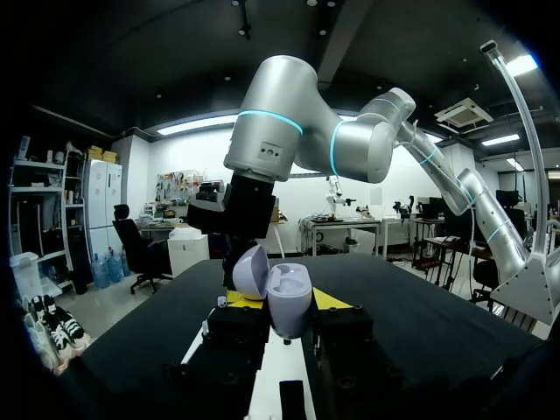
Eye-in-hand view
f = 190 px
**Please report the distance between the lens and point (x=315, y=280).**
The depth is 0.477 meters.

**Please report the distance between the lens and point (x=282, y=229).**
The depth is 3.093 meters.

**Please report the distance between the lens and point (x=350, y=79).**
The depth is 2.384 meters.

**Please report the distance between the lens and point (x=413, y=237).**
The depth is 3.250 meters.

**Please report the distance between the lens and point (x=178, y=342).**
The depth is 0.196 meters.

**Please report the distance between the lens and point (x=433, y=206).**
The depth is 2.270 meters.

